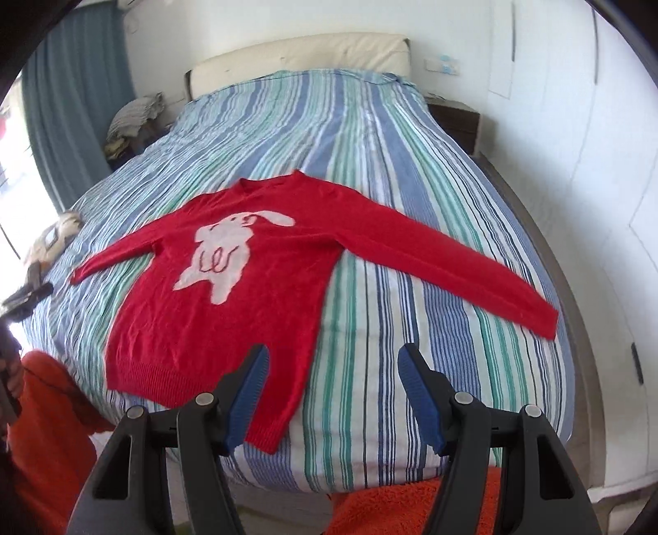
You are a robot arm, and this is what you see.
Seen from the camera, of point <298, 365> and point <300, 113> the further one is point <300, 113>.
The range offset of point <320, 143> beyond point <417, 365> is 0.56m.
Between point <485, 227> and point <408, 341>, the greater distance from the camera belongs to point <485, 227>.
Point <497, 102> lies at roughly 1.11m from the camera.
Measured in 3D, the distance from point <300, 113> to point <320, 143> is 0.55m.
Point <298, 365> and point <497, 102> sit about 1.98m from each other.
The actual distance between point <485, 227> and point <417, 365> is close to 0.37m.
